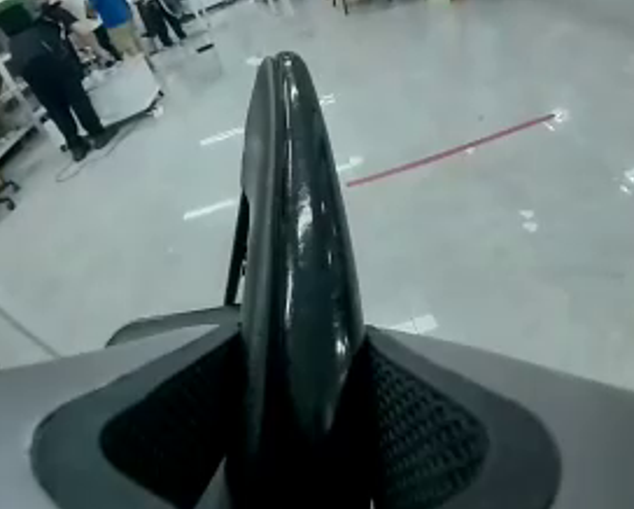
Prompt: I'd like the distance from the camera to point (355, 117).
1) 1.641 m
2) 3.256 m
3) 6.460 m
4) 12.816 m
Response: 1)

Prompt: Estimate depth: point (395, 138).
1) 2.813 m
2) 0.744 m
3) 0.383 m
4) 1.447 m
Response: 4)

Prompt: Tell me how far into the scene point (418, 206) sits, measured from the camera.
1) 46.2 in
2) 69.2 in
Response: 1)

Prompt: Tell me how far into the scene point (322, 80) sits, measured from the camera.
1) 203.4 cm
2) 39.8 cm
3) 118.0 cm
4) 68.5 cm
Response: 1)

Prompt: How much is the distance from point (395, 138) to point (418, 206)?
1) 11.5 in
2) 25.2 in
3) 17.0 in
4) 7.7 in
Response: 3)

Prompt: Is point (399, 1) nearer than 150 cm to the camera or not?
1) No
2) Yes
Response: 1)

